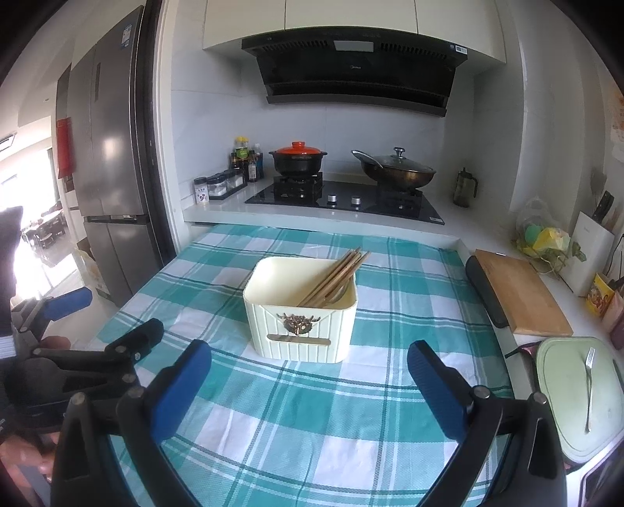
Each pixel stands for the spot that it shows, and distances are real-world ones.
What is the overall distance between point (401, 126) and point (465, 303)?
0.94 m

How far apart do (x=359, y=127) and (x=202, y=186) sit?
2.622 ft

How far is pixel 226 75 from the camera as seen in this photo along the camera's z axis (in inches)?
33.41

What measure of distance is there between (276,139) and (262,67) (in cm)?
42.8

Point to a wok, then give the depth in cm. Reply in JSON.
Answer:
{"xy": [397, 171], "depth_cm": 76.1}

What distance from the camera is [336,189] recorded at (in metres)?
1.02

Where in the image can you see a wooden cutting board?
(518, 296)

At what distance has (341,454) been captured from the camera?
0.24 metres

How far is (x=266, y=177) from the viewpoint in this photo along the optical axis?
1.26 m

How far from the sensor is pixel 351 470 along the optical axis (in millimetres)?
222

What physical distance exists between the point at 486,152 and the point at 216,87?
1.27m

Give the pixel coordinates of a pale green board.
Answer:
(565, 429)

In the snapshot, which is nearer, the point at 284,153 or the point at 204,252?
the point at 204,252

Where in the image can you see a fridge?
(113,155)

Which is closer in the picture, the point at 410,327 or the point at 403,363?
the point at 403,363

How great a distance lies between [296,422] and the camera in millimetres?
286

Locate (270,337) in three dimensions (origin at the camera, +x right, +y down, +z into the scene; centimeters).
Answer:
(-5.7, 10.1, 34.7)

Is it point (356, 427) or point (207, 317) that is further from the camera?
point (207, 317)

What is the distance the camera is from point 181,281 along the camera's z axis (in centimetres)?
55.4

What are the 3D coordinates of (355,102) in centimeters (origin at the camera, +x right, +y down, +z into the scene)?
(22.3, -78.3, 90.9)

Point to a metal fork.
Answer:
(588,385)

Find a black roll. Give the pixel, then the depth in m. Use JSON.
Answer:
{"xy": [484, 293], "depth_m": 0.452}

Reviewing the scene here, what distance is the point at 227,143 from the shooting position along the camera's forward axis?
105.8 cm
